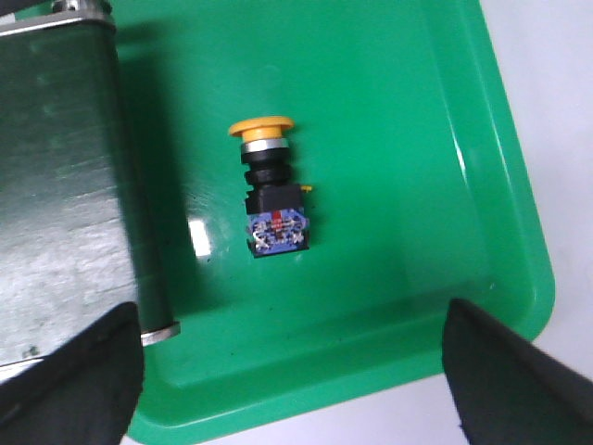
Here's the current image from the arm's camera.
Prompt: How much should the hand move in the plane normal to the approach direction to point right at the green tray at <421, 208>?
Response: right 0.078 metres, then down 0.030 metres

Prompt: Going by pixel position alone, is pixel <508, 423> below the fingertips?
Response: yes

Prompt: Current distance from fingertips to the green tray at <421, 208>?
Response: 0.198 metres

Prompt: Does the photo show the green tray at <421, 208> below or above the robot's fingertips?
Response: above

